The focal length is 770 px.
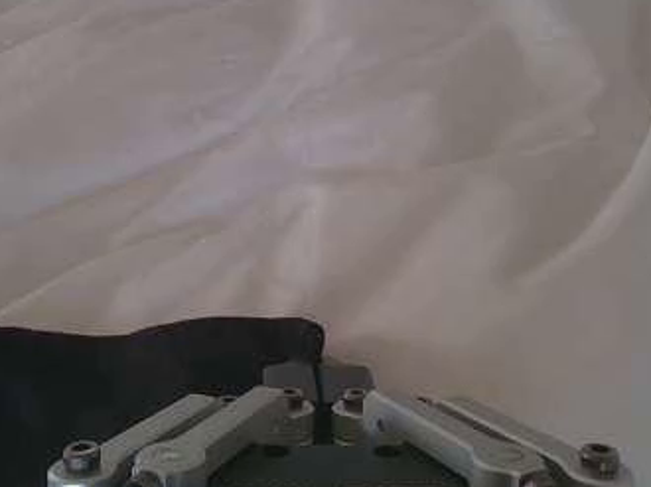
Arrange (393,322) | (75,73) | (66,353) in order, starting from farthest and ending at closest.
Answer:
1. (75,73)
2. (66,353)
3. (393,322)

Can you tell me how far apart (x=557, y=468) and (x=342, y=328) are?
114 millimetres

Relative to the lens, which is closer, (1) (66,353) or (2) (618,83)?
(1) (66,353)

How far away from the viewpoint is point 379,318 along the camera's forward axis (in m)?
0.23

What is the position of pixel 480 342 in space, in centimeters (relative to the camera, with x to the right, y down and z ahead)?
(4.1, 2.6, 21.1)

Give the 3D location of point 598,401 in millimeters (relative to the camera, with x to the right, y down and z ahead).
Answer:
(65, 38, 192)

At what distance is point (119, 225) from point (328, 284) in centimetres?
12.4

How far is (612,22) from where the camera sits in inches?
15.30

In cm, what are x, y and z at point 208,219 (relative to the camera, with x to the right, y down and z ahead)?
(-5.0, -1.0, 32.7)

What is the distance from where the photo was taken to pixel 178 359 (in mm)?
246

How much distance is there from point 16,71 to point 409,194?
1.052 ft

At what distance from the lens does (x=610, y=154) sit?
0.28m

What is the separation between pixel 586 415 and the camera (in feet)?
0.62

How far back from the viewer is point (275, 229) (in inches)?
11.96

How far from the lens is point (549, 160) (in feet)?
0.93

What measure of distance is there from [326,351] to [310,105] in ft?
0.60

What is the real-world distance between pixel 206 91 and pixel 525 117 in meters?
0.18

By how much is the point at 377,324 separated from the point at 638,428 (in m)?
0.08

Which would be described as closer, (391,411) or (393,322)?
(391,411)

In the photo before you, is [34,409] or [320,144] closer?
[34,409]

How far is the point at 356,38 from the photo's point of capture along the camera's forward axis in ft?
1.41

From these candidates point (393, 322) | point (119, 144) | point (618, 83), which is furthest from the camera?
point (119, 144)

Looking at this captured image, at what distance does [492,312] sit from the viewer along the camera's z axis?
0.711 ft
